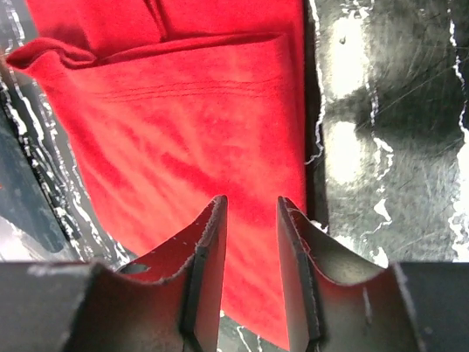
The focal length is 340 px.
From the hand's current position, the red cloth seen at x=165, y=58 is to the left.
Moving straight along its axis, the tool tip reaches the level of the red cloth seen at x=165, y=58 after eight centimetres.
